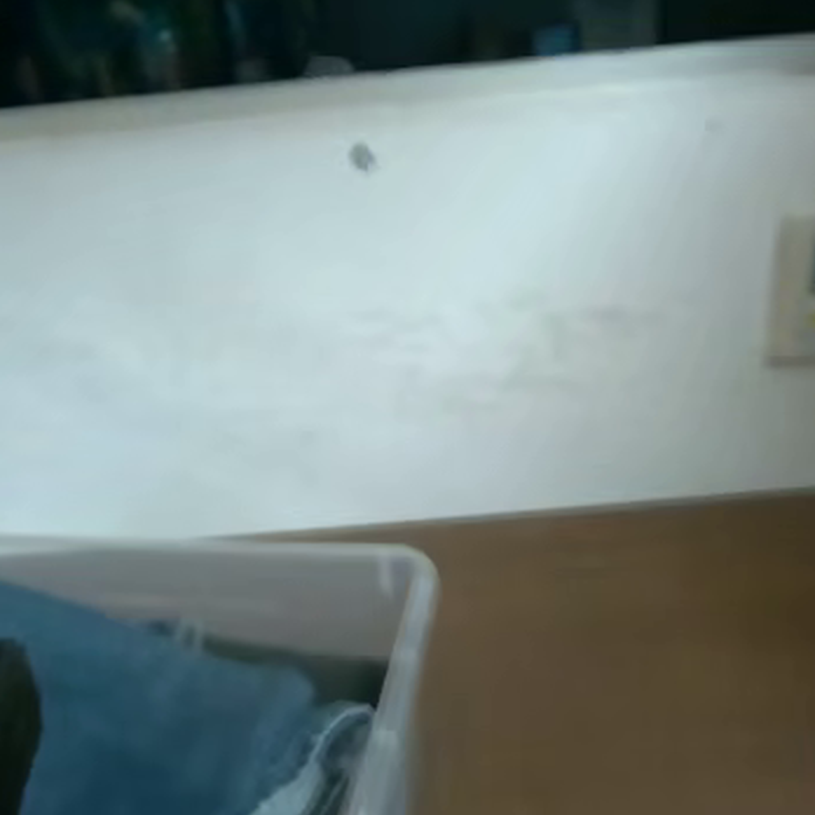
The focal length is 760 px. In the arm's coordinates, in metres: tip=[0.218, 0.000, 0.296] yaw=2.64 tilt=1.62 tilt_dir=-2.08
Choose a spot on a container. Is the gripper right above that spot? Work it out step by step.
Container: at (336, 600)
Going straight down, the gripper lands: below the picture
Offset right in the picture ≈ -0.055 m
Offset up in the picture ≈ 0.300 m
Picture right, in the arm's axes = (cos(yaw), sin(yaw)) = (cos(2.64), sin(2.64)) = (-0.877, 0.481)
Picture up, in the arm's axes = (-sin(yaw), cos(yaw)) = (-0.481, -0.877)
Move = offset right · picture right + offset up · picture up = -0.055 · (-0.877, 0.481) + 0.300 · (-0.481, -0.877) = (-0.096, -0.290) m
Target = tip + move = (0.218, 0.000) + (-0.096, -0.290) = (0.122, -0.290) m
Length of the move = √((-0.096)² + (-0.290)²) = 0.305 m
Lined up (within 0.02 m)? 0.305 ≥ 0.02, so no
